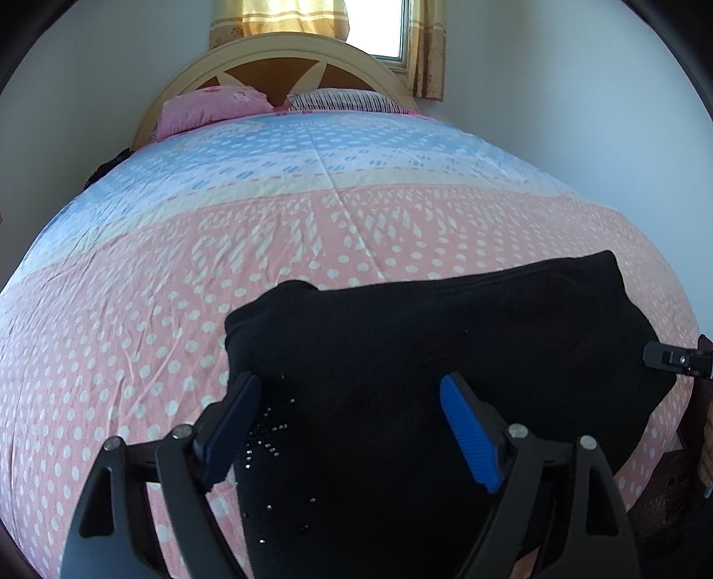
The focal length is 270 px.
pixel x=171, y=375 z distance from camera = 0.144 m
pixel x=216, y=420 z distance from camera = 0.075 m
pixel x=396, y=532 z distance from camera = 0.078 m
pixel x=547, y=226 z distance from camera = 0.290 m
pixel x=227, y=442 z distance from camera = 0.074 m
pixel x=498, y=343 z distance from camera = 0.121 m
